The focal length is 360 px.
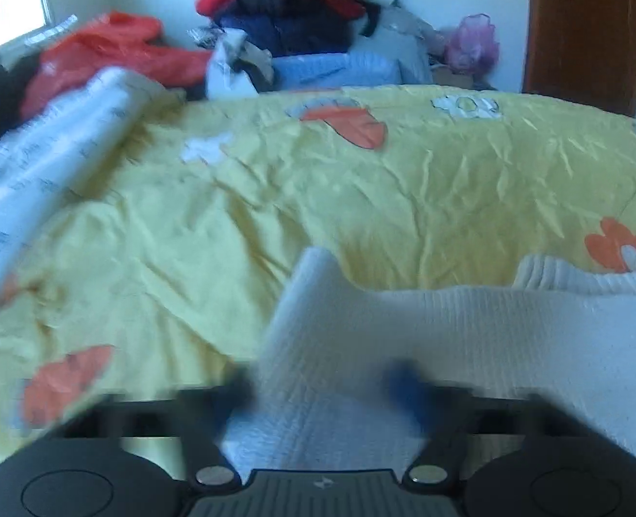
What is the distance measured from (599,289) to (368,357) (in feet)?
0.54

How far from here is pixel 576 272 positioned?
0.609 feet

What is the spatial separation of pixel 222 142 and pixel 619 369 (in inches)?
14.93

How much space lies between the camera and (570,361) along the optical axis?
0.476 feet

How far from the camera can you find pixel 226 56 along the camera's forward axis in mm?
538

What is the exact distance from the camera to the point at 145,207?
0.27 meters

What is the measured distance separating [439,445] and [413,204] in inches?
8.72

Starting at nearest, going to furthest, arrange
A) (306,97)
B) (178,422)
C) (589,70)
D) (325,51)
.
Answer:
(178,422)
(306,97)
(325,51)
(589,70)

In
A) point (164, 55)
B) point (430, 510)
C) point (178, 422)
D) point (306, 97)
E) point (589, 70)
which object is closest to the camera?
point (430, 510)

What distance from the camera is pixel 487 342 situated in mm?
157

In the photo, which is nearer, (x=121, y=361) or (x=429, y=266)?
(x=121, y=361)

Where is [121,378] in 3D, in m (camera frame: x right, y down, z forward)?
(-0.112, 0.066, 0.176)

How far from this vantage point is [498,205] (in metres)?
0.26

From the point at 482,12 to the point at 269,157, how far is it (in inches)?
79.84

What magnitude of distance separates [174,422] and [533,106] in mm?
563

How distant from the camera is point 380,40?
1.37 m

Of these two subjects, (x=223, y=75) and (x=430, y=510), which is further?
(x=223, y=75)

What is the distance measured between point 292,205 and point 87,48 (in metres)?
0.68

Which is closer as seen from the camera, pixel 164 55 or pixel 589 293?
pixel 589 293

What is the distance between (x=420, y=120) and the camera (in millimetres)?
381

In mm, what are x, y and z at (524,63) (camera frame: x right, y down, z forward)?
(1207, -1174, 1668)

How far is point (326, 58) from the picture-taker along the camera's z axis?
2.082 ft

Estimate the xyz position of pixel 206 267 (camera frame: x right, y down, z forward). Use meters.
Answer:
(-0.073, 0.005, 0.229)
